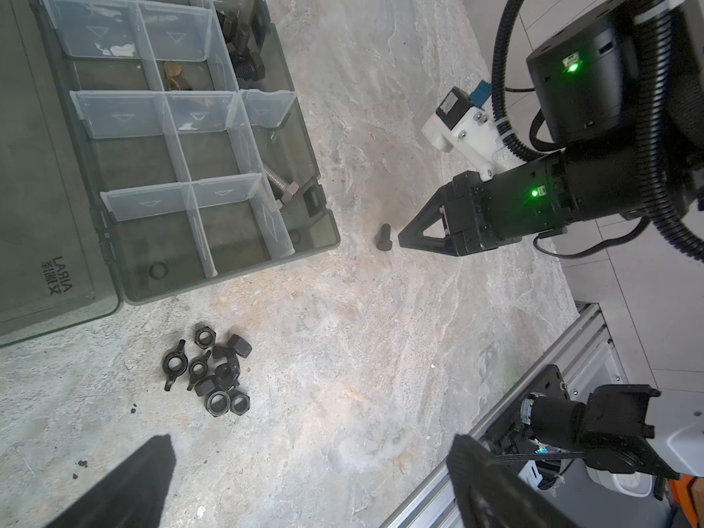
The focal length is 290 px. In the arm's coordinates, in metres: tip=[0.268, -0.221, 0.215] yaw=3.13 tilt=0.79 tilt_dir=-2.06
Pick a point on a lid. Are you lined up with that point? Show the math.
Lid: pixel (7, 276)
Spot straight below the gripper: (217, 385)
Error right in the picture: about -0.158 m
Error up in the picture: about 0.081 m
Picture right, in the arm's axes = (cos(yaw), sin(yaw)) = (cos(3.13), sin(3.13)) = (-1.000, 0.012)
Picture up, in the arm's axes = (-sin(yaw), cos(yaw)) = (-0.012, -1.000)
Move = error right * picture right + error up * picture up = -0.158 * (-1.000, 0.012) + 0.081 * (-0.012, -1.000) = (0.157, -0.083) m
New position = tip + move = (0.268, -0.221) + (0.157, -0.083) = (0.425, -0.304) m
Distance to move = sqrt(0.157^2 + (-0.083)^2) = 0.178 m
Lined up (within 0.02 m)? 0.178 >= 0.02, so no
